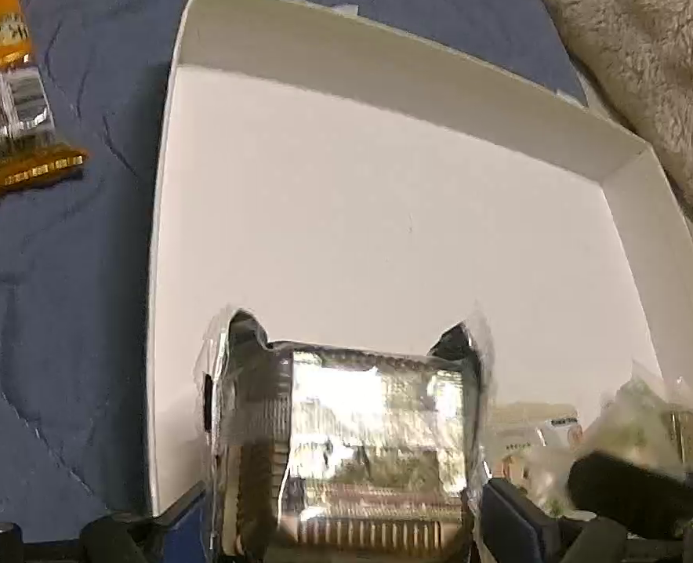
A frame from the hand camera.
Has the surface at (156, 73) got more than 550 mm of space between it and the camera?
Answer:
No.
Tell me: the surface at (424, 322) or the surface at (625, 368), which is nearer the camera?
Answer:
The surface at (424, 322).
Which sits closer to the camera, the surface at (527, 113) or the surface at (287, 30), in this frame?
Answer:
The surface at (287, 30).
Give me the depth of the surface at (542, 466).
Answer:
244 mm.
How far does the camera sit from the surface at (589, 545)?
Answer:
83 mm.
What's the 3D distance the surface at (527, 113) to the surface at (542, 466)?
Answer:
216 mm.
